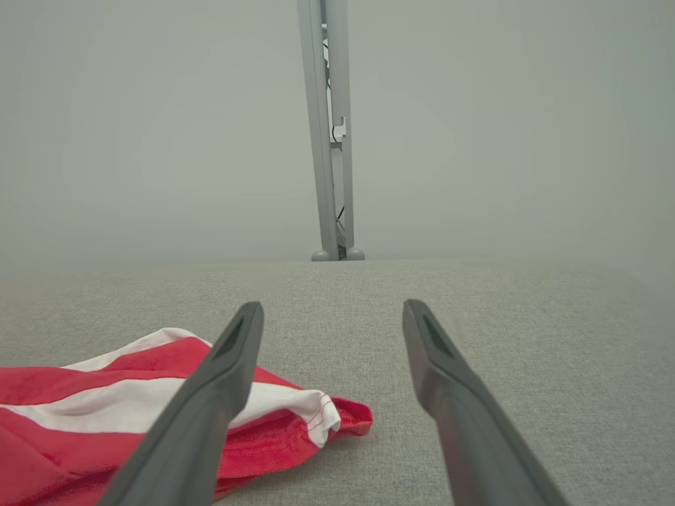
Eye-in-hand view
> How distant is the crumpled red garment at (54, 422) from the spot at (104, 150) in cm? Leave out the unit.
62.4
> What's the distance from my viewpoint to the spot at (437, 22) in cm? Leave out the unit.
57.2
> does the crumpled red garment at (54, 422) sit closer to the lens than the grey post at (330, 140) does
Yes
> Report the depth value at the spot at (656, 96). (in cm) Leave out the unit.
59.0
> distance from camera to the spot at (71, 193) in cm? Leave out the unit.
71.3
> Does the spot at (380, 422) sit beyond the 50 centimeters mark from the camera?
No
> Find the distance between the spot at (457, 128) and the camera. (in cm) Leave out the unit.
64.0
